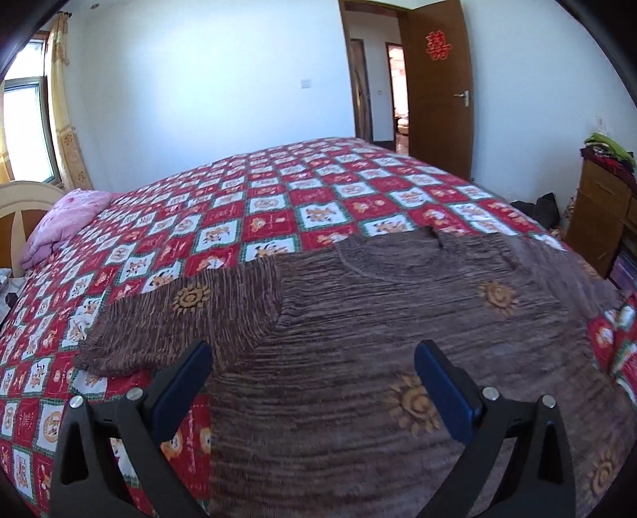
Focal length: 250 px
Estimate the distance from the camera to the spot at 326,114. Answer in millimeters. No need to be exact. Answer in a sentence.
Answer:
The scene depth at the spot at 326,114 is 1933 millimeters.
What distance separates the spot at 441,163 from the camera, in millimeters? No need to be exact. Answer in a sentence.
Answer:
Looking through the camera, the spot at 441,163 is about 2083 millimeters away.
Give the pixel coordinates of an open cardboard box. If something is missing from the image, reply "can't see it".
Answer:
can't see it
